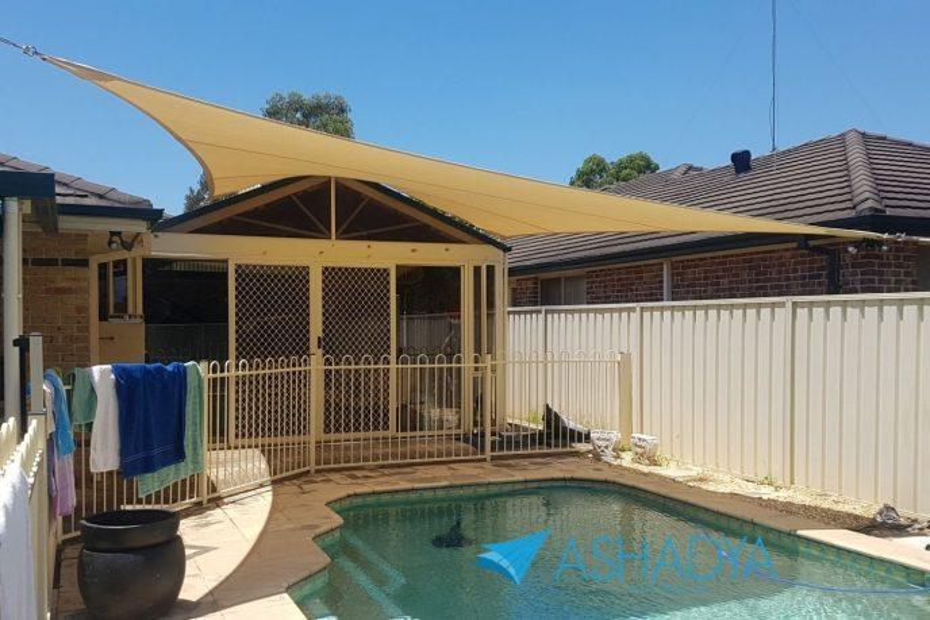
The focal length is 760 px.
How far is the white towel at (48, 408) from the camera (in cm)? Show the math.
Edge pixels: (46, 381), (51, 433)
Physical size: about 38.6 cm
Size in the image = sqrt((51 - 46)^2 + (433 - 381)^2) = 52 px
Distance from the camera = focal length * physical size / size in the image = 760 * 38.6 / 52 = 564.2 cm
